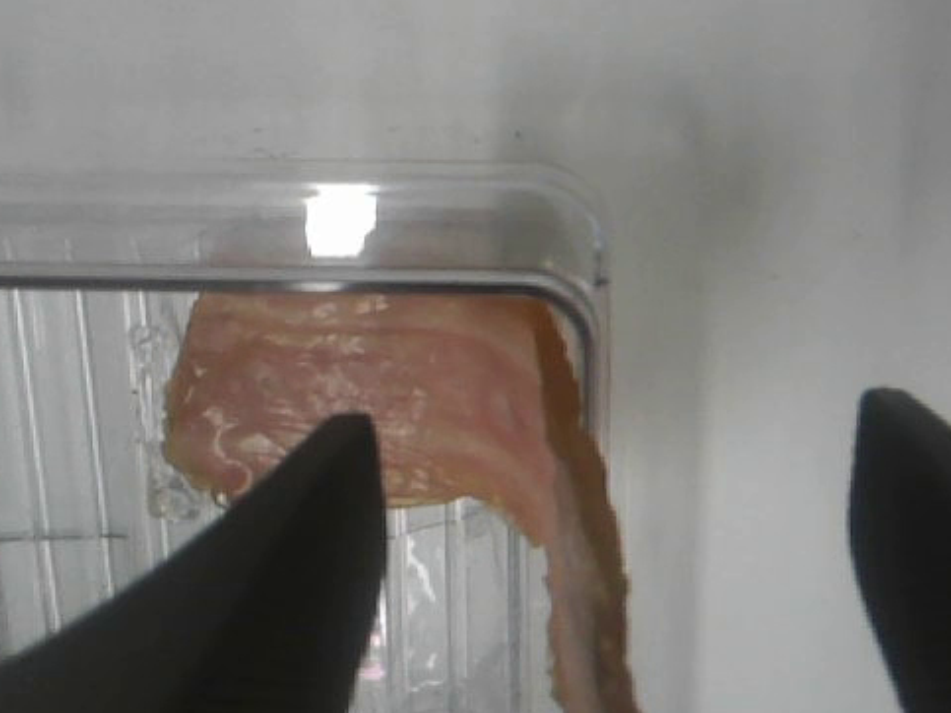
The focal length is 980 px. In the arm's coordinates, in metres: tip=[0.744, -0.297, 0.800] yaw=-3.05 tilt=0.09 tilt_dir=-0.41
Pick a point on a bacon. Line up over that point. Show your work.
Bacon: pixel (463, 379)
Spot straight below the gripper: (602, 474)
Offset right in the picture ≈ -0.025 m
Offset up in the picture ≈ -0.009 m, after correcting for the viewing angle (in raw pixels, the point is above the landing spot)
Picture right, in the arm's axes = (cos(yaw), sin(yaw)) = (cos(-3.05), sin(-3.05)) = (-0.996, -0.091)
Picture up, in the arm's axes = (-sin(yaw), cos(yaw)) = (0.091, -0.996)
Move = offset right × picture right + offset up × picture up = -0.025 × (-0.996, -0.091) + (-0.009) × (0.091, -0.996) = (0.024, 0.011) m
Target = tip + move = (0.744, -0.297) + (0.024, 0.011) = (0.768, -0.286) m
Length of the move = √(0.024² + 0.011²) = 0.026 m
Lined up before the move (within 0.02 m)? 0.026 ≥ 0.02, so no
